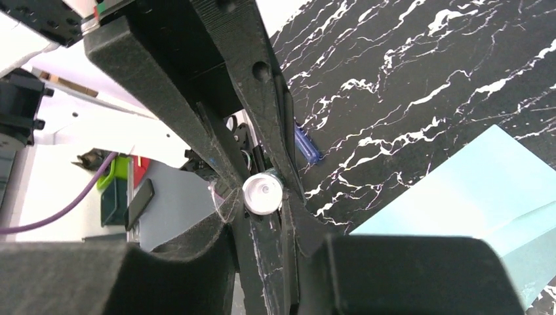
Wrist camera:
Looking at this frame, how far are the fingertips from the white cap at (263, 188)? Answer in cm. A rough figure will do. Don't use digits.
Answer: one centimetre
